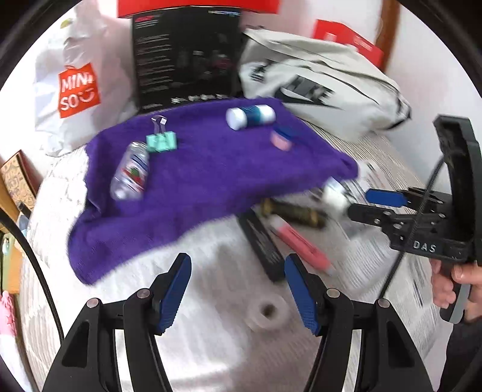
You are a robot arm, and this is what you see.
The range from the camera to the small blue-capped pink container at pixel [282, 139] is 25 centimetres.
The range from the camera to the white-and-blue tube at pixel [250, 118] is 27 centimetres.
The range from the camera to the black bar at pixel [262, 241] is 17 centimetres.
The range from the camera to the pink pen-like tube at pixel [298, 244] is 17 centimetres.
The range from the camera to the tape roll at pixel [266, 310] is 14 centimetres.
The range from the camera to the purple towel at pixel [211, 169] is 23 centimetres.
